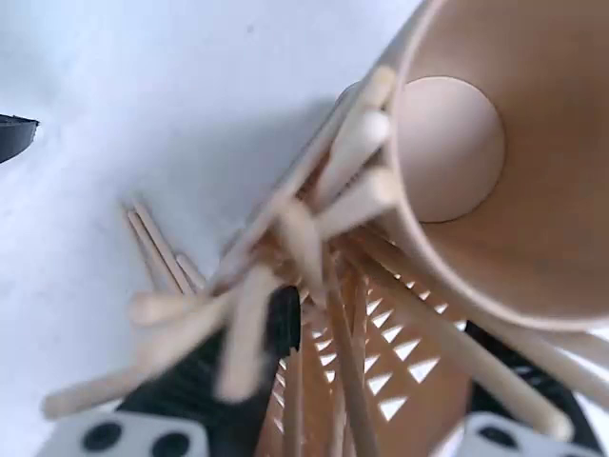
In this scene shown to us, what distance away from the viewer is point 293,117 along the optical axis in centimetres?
26.2

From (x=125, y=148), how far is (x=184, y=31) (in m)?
0.079

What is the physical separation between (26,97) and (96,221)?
0.085 metres

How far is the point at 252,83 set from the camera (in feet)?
0.852

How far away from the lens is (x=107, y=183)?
265mm

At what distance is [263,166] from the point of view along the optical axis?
26.3cm

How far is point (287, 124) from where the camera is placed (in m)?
0.262

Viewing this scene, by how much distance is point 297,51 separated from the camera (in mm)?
261

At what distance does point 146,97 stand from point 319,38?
11.2 cm

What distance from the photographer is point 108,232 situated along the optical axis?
26.5cm

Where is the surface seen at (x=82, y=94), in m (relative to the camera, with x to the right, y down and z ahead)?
(-0.141, -0.082, 0.262)

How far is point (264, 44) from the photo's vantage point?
260 mm

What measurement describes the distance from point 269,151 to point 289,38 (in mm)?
69

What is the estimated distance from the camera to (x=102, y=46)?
10.18 inches

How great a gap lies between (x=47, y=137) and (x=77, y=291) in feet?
0.314

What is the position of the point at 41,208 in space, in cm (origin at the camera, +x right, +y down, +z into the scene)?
(-16.5, -1.2, 26.0)

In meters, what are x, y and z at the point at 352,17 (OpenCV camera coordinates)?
(0.023, -0.131, 0.266)

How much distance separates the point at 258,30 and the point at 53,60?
0.125 meters
